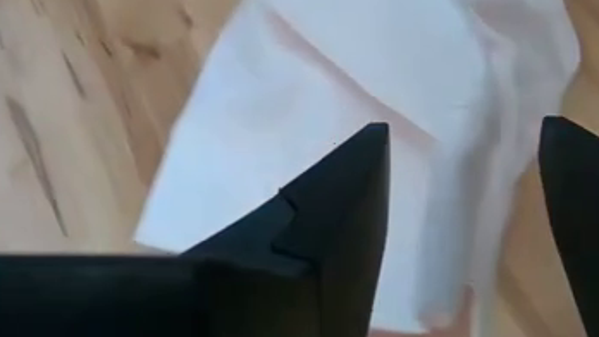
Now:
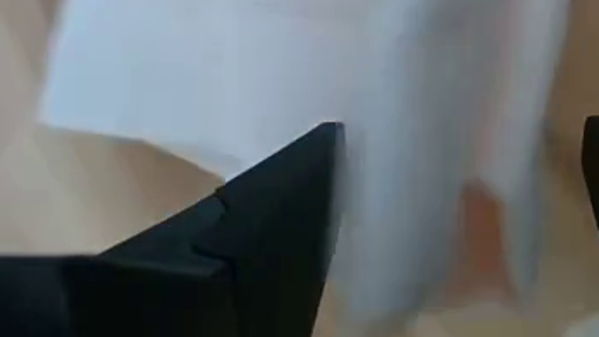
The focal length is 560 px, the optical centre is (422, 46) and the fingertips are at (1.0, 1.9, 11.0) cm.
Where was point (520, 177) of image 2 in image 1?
[484, 286]
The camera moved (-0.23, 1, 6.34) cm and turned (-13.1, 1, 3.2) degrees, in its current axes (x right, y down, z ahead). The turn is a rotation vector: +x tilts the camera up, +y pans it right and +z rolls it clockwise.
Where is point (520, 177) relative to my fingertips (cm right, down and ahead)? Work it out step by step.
In image 1: (484, 286)
Lens distortion: small
With the camera's turn undone = (484, 286) rotated by (13.1, -1, -3.2) degrees = (479, 142)
Parallax in x = 479 - 520 = -41 px
Pixels from centre = 479 - 422 = 57 px
Depth = (focal length × move right - pixels from centre × move ahead) / parallax = (560 × (-0.23) - 57 × 6.34) / (-41) = (-128.8 - 361.38) / (-41) = -490.18 / (-41) = 12.0 cm
Right of the camera = (x - centre x) × depth / focal length = (520 - 422) × 12.0 / 560 = 2.1 cm
Down from the camera = (y - centre y) × depth / focal length = (177 - 46) × 12.0 / 560 = 2.8 cm
Offset = (right, down, depth) - fingertips = (2.1, 2.8, 12.0) - (1.0, 1.9, 11.0) = (1.1, 0.9, 1.0) cm
Would closing now pinch that exact spot? maybe
